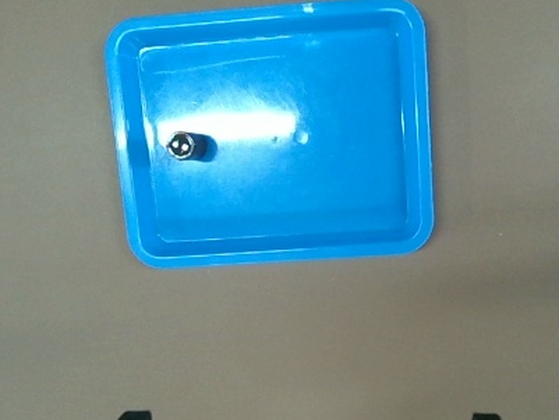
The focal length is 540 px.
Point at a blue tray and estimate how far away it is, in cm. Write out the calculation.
Position in the image: (300, 101)
Opposite edges: (115, 143), (428, 123)
Span in pixels = sqrt((428 - 115)**2 + (143 - 123)**2) = 314 px
Real span ~ 33.2 cm
Depth = focal length * real span / span in pixels = 540 * 33.2 / 314 = 57.1 cm
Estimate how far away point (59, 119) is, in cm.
59.6
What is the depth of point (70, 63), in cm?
58.7
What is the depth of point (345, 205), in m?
0.60
